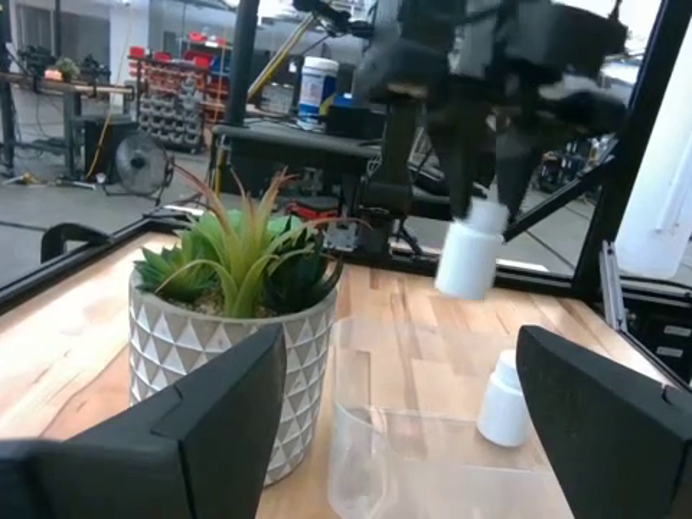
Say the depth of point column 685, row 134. 320.4 centimetres
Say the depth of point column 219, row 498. 6.9 centimetres
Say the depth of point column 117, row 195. 390.0 centimetres
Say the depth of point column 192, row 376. 7.7 centimetres
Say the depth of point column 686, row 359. 85.5 centimetres
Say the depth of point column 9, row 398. 36.0 centimetres
